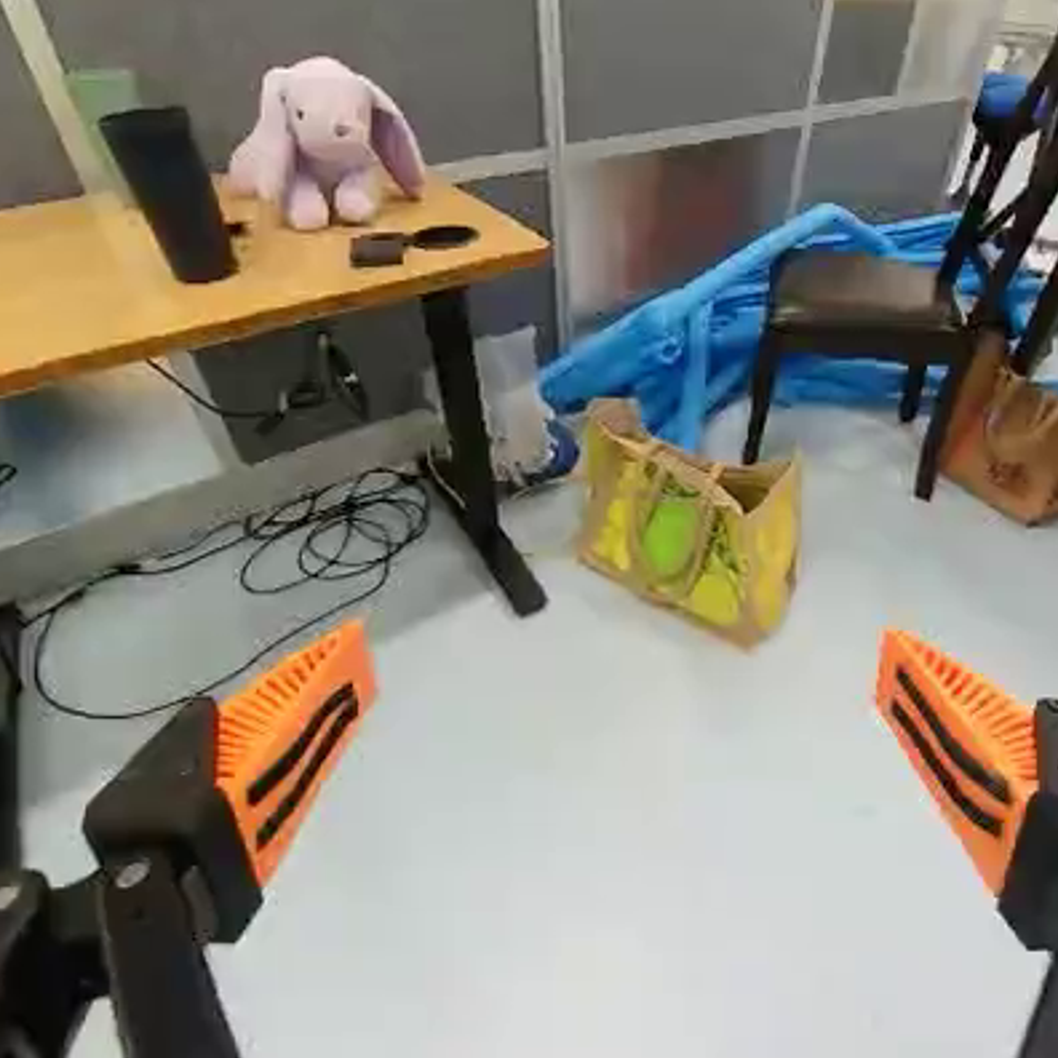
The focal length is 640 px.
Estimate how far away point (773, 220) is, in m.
2.013
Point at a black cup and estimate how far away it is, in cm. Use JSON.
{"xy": [150, 140], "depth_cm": 66.0}
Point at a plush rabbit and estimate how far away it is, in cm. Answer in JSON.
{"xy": [327, 126], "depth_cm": 81.7}
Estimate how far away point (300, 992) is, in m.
0.813
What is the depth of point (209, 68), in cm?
106.0
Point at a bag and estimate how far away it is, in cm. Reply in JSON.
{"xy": [1029, 452], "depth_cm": 144.0}
